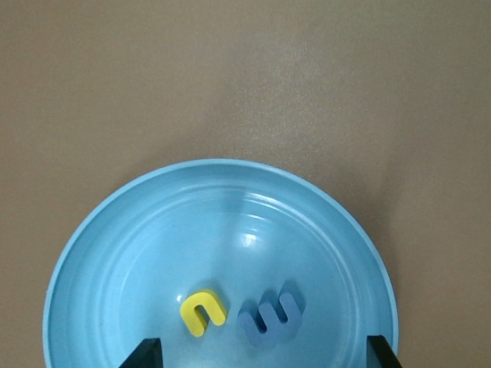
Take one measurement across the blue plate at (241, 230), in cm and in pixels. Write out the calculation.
Actual size ≈ 18.9 cm
Edges: (47, 293), (392, 293)
Size in the image = 392 − 47 = 345 px
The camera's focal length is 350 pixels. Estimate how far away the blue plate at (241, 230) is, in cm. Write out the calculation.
Distance from the camera = focal length × actual size ÷ size in the image = 350 × 18.9 ÷ 345 = 19.2 cm
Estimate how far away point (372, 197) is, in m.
0.213
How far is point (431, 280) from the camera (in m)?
0.217
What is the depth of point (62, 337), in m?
0.196
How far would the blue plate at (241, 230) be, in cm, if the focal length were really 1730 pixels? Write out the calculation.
Distance from the camera = focal length × actual size ÷ size in the image = 1730 × 18.9 ÷ 345 = 94.8 cm
